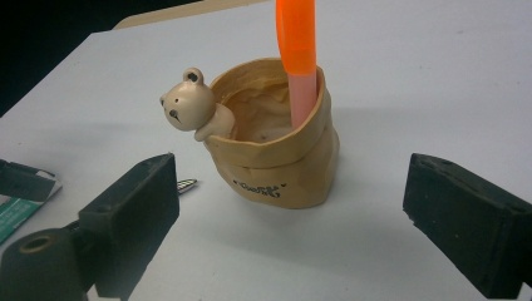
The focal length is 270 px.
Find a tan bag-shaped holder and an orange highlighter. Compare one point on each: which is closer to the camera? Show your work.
Tan bag-shaped holder: pixel (276, 163), depth ≈ 13.8 cm
Orange highlighter: pixel (304, 34), depth ≈ 11.1 cm
Comparison: 11.1 < 13.8
Closer: orange highlighter
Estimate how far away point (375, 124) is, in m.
0.202
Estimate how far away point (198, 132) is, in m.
0.139
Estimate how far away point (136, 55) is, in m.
0.432
